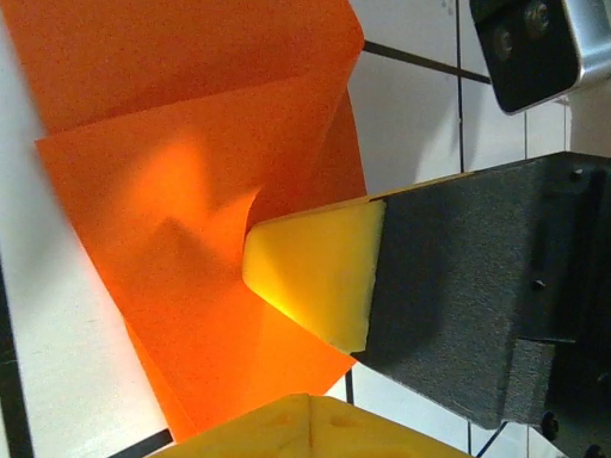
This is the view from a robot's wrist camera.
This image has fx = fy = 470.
The spot at pixel x=87, y=385 — depth? Answer: 9.3 centimetres
How far from the camera would you say the spot at pixel x=54, y=61 is? Answer: 8.8 centimetres
i need the depth for the spot at pixel x=468, y=313 Answer: 9.9 centimetres
What's the camera's distance to the spot at pixel x=470, y=314? Answer: 9.9 centimetres
